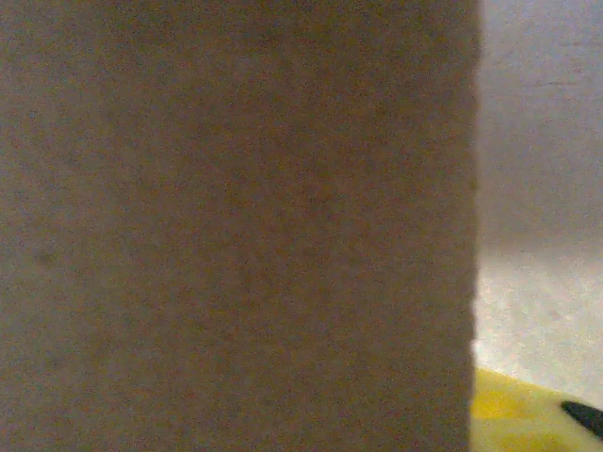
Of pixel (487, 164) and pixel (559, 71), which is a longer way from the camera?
pixel (487, 164)
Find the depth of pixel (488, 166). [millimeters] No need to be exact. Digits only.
90
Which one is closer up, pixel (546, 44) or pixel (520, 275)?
pixel (546, 44)
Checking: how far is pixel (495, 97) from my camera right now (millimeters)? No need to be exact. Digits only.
82
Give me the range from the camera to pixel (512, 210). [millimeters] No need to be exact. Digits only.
88
